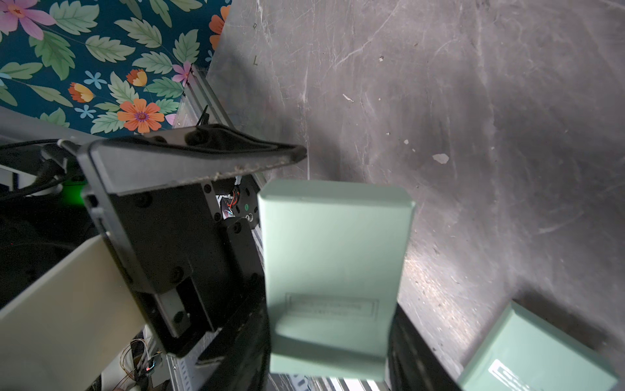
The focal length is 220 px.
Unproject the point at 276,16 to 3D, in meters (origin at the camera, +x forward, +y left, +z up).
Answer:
(0.346, 0.071, 0.257)

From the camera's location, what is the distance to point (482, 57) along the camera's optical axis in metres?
0.184

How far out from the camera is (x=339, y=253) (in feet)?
0.271

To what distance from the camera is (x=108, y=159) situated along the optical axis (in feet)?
0.279

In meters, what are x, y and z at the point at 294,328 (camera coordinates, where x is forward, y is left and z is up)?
(0.088, 0.011, -0.051)

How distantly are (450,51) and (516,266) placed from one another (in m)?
0.178

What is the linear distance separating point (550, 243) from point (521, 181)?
0.045m

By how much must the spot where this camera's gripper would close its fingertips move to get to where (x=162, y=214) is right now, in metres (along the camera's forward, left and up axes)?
(0.017, 0.082, 0.040)

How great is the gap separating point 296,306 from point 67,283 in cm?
9.2

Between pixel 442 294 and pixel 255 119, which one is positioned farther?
pixel 255 119

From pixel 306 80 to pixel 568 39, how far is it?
0.251 m

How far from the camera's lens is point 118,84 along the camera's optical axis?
47.3 cm

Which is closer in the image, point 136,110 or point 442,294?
point 442,294

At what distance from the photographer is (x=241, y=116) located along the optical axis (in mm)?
402

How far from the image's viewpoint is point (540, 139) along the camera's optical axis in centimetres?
16.2

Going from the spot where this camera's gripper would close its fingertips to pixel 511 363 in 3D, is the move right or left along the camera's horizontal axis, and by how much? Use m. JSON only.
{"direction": "right", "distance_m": 0.129}

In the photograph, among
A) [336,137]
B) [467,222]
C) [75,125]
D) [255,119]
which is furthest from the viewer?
[75,125]

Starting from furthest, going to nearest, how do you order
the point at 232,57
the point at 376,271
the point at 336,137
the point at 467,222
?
the point at 232,57 → the point at 336,137 → the point at 467,222 → the point at 376,271

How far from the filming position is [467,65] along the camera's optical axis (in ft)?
0.625

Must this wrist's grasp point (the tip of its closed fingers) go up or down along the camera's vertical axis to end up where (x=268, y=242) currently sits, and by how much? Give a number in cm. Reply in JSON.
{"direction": "up", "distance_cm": 3.3}

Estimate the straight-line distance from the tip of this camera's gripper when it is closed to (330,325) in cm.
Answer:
0.4

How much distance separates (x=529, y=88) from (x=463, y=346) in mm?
202

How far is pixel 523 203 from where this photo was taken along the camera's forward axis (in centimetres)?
16.7

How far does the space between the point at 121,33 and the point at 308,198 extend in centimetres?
60.3

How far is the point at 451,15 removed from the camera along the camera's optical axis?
0.651ft

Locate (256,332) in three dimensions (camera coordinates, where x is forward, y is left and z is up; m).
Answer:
(0.077, 0.023, -0.046)
